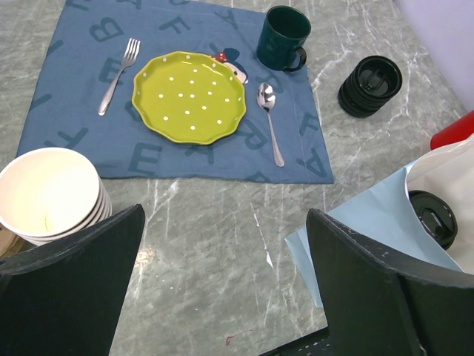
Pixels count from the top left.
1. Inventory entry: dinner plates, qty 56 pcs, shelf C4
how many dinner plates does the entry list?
The entry lists 56 pcs of dinner plates.
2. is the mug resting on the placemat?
Yes, it is.
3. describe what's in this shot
A gripper hovers over a grey mottled surface where a yellow-green plate, fork, spoon and dark green mug sit on a blue placemat, with stacked white bowls and dark cups nearby.
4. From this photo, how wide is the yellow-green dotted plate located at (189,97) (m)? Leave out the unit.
0.194
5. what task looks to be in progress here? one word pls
Table-setting
